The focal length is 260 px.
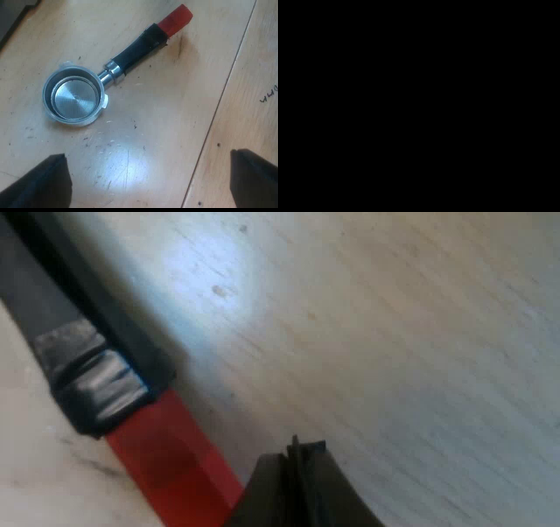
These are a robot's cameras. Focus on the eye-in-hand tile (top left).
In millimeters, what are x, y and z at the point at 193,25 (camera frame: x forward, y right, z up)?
(353, 68, 114)

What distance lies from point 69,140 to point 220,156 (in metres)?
0.171

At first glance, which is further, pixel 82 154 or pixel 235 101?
pixel 235 101

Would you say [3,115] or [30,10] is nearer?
[3,115]

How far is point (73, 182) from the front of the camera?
27.1 centimetres

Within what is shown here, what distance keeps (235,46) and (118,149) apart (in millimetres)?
208

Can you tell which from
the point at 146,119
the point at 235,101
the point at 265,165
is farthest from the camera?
the point at 235,101

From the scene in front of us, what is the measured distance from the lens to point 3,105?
0.925 feet

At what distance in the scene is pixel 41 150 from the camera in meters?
0.275

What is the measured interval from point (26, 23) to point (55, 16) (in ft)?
0.112

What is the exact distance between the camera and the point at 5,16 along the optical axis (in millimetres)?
272

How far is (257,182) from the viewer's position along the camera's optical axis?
97 millimetres

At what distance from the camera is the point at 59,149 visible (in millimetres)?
278

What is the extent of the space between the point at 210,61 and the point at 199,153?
0.121 metres

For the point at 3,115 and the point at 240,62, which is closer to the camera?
the point at 3,115

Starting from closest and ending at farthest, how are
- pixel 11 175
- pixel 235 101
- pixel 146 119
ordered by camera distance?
pixel 11 175 → pixel 146 119 → pixel 235 101

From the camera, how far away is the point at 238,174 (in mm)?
113

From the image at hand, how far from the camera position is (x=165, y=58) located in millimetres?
331

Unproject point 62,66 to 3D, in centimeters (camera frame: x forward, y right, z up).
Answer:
(30.6, -9.3, 5.1)

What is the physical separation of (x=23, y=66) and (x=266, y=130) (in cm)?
29.5

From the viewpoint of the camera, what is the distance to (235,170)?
11.6 cm

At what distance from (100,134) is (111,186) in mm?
57

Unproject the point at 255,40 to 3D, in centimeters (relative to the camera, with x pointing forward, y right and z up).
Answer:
(36.2, 15.5, 9.6)
